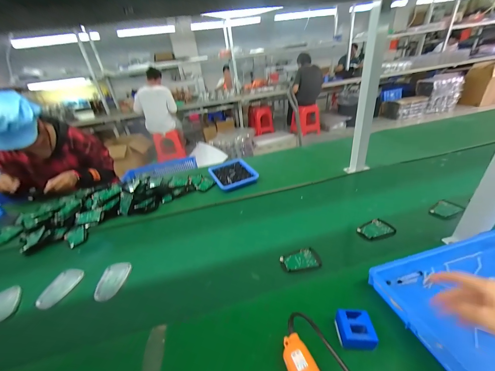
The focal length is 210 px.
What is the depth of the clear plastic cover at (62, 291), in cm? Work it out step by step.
Opposite edges: (78, 269), (38, 309)
Actual size ≈ 14.7 cm
Size in pixels = √((78 - 38)² + (309 - 269)²) = 57 px
Depth = focal length × actual size / size in pixels = 210 × 14.7 / 57 = 54.2 cm
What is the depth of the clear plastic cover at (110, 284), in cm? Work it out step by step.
Opposite edges: (123, 262), (99, 302)
Actual size ≈ 12.0 cm
Size in pixels = √((123 - 99)² + (302 - 262)²) = 47 px
Depth = focal length × actual size / size in pixels = 210 × 12.0 / 47 = 53.6 cm
